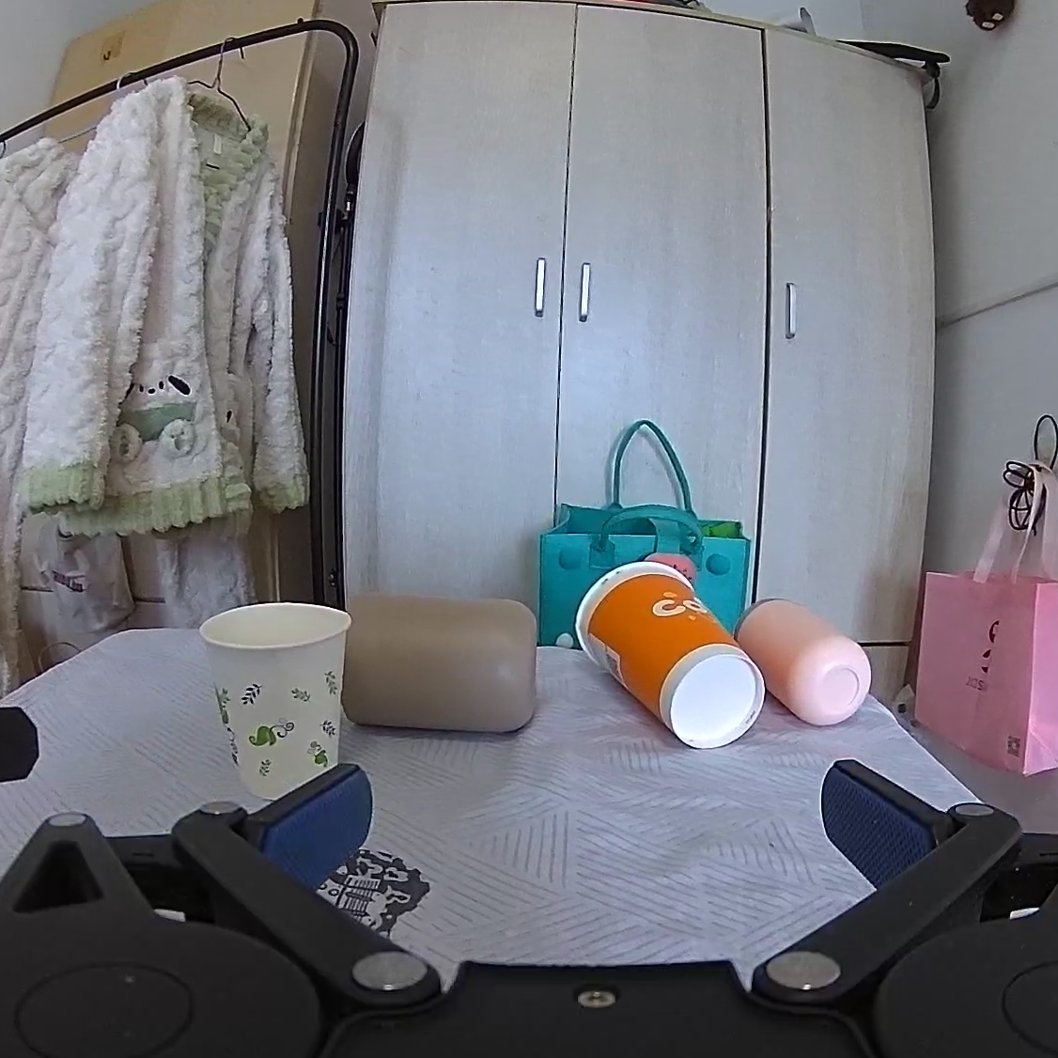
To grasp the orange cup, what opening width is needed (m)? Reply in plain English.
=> The true width of the orange cup is 0.070 meters.
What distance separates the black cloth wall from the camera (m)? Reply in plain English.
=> I can't answer that: there isn't a black cloth wall in the photo.
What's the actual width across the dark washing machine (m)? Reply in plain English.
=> I can't answer that: there isn't a dark washing machine in the photo.
